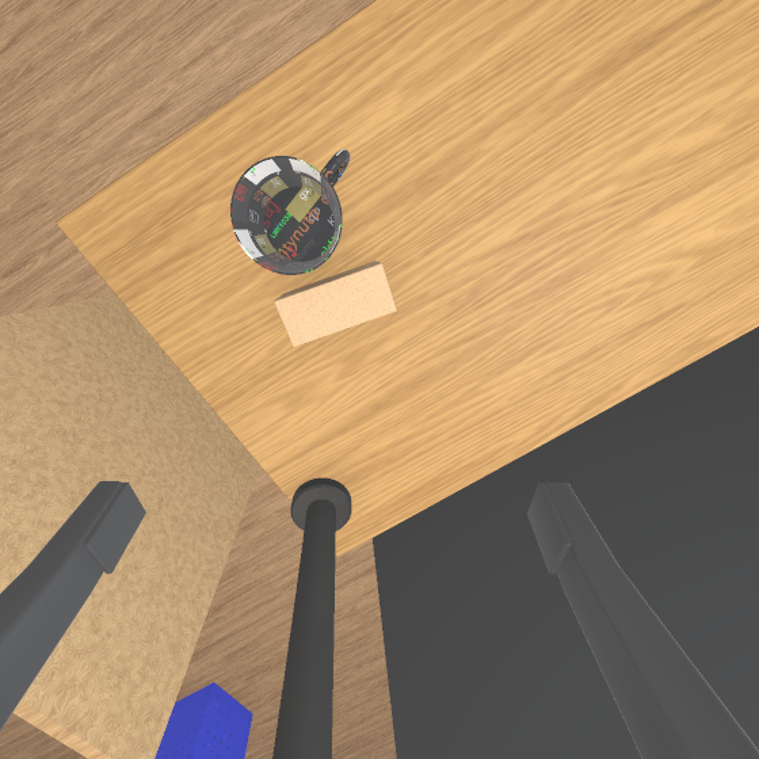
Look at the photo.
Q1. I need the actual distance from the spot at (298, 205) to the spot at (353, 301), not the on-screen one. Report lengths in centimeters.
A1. 13.7 cm.

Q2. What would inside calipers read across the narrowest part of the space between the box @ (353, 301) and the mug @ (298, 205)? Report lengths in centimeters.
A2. 1.8 cm.

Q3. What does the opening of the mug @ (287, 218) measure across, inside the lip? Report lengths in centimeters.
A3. 9.5 cm.

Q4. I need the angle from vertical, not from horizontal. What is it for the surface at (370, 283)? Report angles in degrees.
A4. 90°.

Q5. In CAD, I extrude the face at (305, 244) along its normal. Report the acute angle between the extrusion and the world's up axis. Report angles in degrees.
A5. 0°.

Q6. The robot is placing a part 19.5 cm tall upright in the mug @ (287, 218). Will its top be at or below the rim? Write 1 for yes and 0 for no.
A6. 0

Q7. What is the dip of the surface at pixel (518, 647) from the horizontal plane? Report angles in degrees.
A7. 90°.

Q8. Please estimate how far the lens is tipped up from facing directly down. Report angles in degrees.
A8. 20°.

